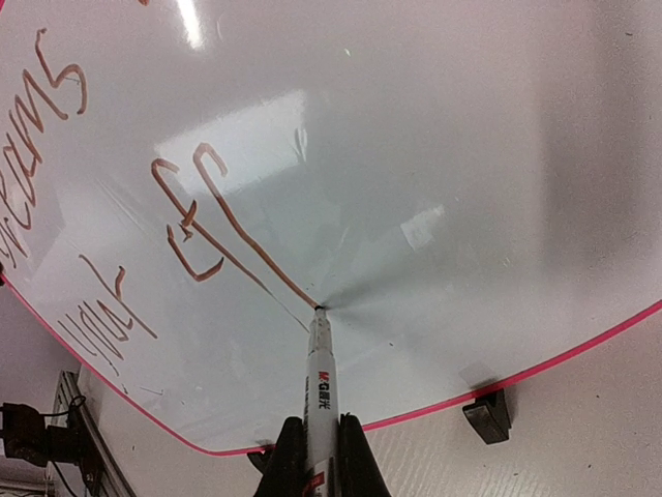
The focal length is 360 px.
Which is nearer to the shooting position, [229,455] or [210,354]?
[210,354]

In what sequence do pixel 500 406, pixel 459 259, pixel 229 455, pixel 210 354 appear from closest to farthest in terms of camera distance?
1. pixel 459 259
2. pixel 500 406
3. pixel 210 354
4. pixel 229 455

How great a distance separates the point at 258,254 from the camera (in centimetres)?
13.7

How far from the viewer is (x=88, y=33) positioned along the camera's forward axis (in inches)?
3.80

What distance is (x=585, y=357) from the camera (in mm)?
150

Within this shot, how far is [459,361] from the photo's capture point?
0.500 feet

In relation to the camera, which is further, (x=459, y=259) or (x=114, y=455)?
(x=114, y=455)

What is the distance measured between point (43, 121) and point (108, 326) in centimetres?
12.5

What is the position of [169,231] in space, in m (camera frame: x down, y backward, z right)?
(-0.008, -0.139, -0.064)

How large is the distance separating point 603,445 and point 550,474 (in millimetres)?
33

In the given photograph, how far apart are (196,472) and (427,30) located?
386 millimetres

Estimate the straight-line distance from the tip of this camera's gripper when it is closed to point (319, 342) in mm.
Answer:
35

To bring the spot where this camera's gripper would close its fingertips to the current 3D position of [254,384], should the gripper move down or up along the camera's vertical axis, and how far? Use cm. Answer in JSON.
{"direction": "down", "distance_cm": 2.4}

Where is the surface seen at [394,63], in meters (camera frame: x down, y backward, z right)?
(-0.054, -0.092, 0.021)

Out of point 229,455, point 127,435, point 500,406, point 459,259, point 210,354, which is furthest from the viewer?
point 127,435

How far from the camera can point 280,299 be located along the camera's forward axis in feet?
0.485

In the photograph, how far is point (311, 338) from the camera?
128 mm

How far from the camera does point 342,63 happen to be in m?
0.095

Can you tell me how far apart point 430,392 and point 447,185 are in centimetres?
11.1

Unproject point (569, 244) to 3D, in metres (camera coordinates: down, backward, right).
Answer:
(-0.002, -0.112, 0.092)

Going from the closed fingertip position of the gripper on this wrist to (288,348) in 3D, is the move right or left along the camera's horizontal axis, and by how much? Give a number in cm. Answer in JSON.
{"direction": "left", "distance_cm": 1.9}

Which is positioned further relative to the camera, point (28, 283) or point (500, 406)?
point (28, 283)

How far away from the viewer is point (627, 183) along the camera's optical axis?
9.4 centimetres

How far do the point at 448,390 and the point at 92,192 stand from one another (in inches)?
7.70

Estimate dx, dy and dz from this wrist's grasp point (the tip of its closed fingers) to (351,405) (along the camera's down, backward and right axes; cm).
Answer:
(3.4, -8.9, 1.3)

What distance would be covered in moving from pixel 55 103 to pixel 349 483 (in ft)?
0.561

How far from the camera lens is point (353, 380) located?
0.557ft
